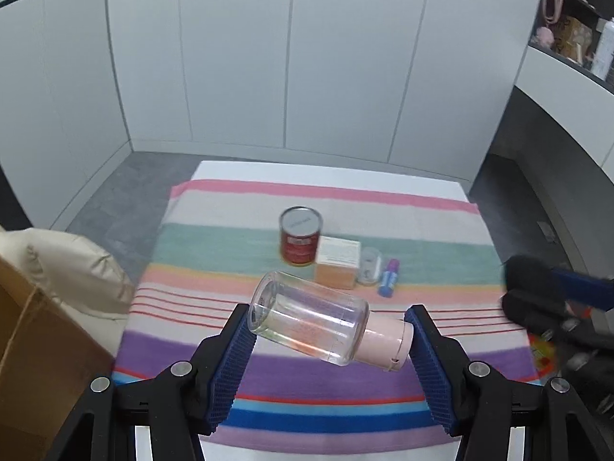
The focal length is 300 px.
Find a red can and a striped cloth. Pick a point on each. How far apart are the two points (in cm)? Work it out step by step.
Red can: at (299, 223), depth ~ 37.8 cm
Striped cloth: at (219, 234), depth ~ 42.5 cm
Gap across the image ~ 12.9 cm
Depth gap = 42.5 - 37.8 = 4.7 cm
Straight-line distance = sqrt(gap across the image**2 + depth gap**2) = sqrt(12.9**2 + 4.7**2) = 13.7 cm
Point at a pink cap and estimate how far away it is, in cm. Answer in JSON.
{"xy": [384, 345], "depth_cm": 9.8}
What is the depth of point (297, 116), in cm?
117.6
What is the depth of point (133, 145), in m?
1.329
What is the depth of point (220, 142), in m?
1.302
